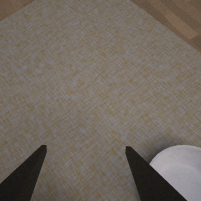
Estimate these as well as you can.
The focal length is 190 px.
The estimated depth of the bowl seen at (197, 174) from the camera is 25 cm.
The range from the camera to the spot at (169, 5) is 36 cm.
The distance from the spot at (173, 99) to the spot at (148, 26) is 14 cm.
Looking through the camera, the spot at (148, 26) is about 34 cm away.
As far as I can tell, the spot at (147, 10) is 36 cm from the camera.
